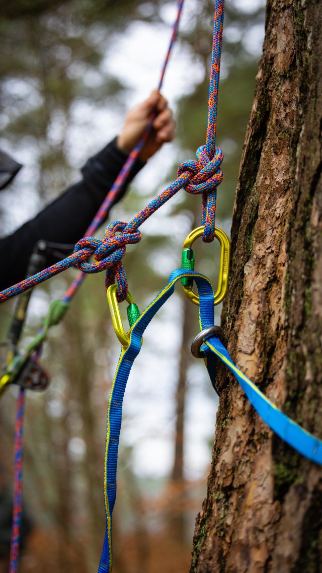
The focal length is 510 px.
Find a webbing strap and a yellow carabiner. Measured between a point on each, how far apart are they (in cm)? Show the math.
Webbing strap: at (269, 408), depth: about 59.9 cm
Yellow carabiner: at (222, 264), depth: about 73.8 cm
Gap across the image: about 17.9 cm
Depth gap = 73.8 - 59.9 = 13.9 cm
Distance = sqrt(gap across the image^2 + depth gap^2) = sqrt(17.9^2 + 13.9^2) = 22.7 cm
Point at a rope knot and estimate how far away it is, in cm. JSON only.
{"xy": [205, 185], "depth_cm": 77.8}
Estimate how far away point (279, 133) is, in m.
0.726
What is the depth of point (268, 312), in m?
0.664
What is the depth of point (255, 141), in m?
0.749
